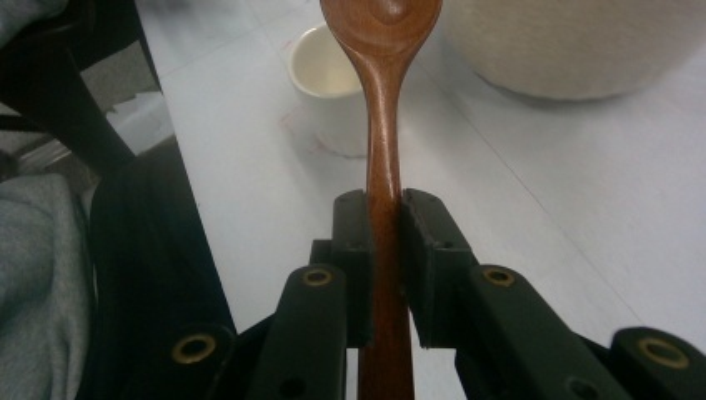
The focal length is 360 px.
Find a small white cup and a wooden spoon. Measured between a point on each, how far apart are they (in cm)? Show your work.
Small white cup: pixel (322, 72), depth ≈ 23.9 cm
Wooden spoon: pixel (380, 29), depth ≈ 11.2 cm
Gap across the image ≈ 4.2 cm
Depth gap = 23.9 − 11.2 = 12.7 cm
Total distance = √(gap across the image² + depth gap²) = √(4.2² + 12.7²) = 13.4 cm
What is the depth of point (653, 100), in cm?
23.3
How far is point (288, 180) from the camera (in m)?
0.26
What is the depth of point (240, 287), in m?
0.23
